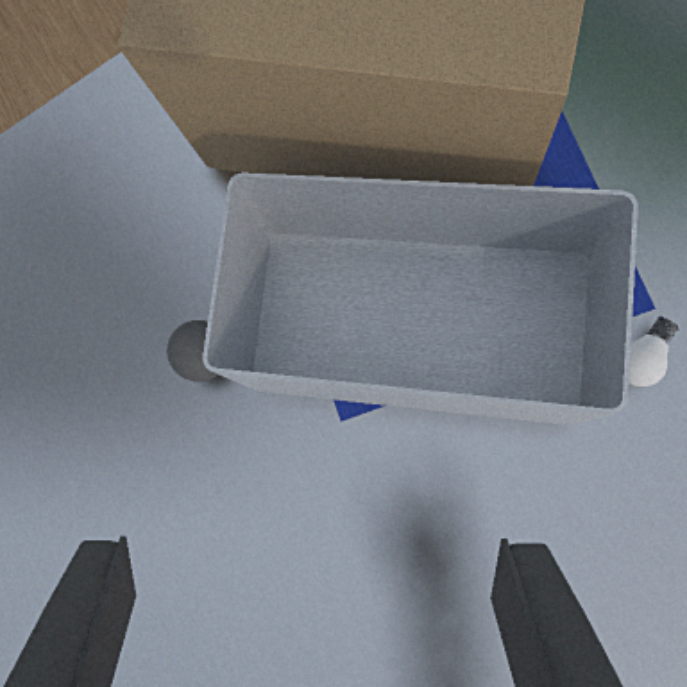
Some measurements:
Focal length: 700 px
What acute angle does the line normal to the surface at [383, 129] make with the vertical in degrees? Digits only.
90

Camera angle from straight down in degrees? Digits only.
12

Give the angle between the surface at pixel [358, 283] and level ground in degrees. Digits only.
0

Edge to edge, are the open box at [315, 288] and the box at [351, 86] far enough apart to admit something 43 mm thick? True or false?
false

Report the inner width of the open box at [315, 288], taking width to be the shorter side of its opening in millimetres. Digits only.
108

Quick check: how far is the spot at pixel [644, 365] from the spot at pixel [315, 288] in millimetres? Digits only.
207

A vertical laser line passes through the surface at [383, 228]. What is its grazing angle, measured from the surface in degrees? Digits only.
0

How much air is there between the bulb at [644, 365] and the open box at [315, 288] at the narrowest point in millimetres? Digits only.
15

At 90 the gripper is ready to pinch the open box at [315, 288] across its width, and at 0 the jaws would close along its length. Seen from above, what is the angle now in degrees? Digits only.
7

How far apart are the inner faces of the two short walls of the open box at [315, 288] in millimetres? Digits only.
209

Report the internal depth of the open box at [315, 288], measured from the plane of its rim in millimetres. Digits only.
99

